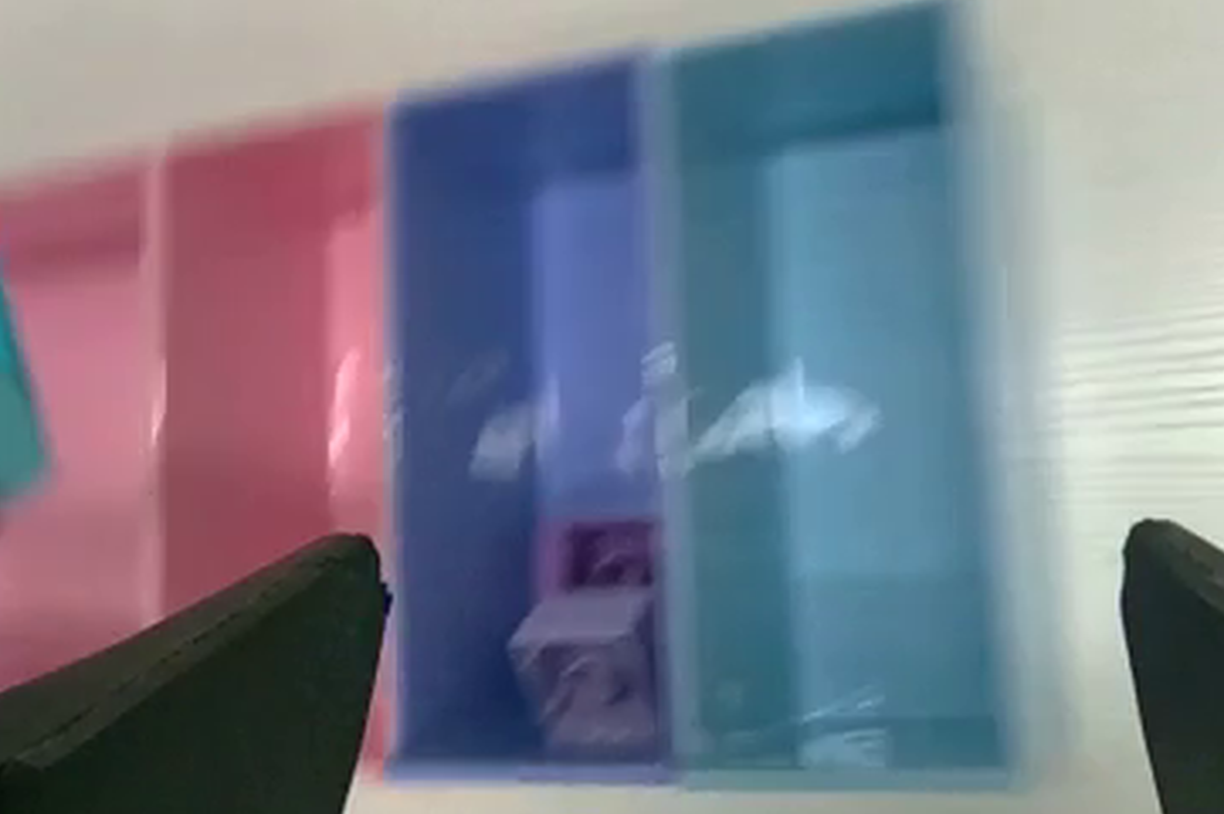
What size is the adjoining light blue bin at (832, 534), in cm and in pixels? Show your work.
Actual size ≈ 16.9 cm
Edge pixels: (794, 27), (849, 782)
Apparent size = √((849 − 794)² + (782 − 27)²) = 757 px
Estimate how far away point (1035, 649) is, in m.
0.33
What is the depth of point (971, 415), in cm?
34.8
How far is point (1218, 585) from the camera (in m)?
0.12
